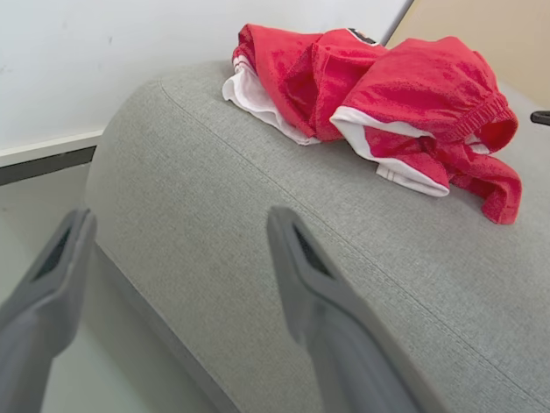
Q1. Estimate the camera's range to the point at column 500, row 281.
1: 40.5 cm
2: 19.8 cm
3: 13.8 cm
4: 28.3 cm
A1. 1: 40.5 cm

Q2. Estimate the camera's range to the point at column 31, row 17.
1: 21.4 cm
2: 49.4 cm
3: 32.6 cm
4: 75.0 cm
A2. 2: 49.4 cm

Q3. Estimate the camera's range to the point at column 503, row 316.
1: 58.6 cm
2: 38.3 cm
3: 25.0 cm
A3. 2: 38.3 cm

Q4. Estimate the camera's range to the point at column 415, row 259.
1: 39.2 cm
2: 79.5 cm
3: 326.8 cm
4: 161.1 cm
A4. 1: 39.2 cm

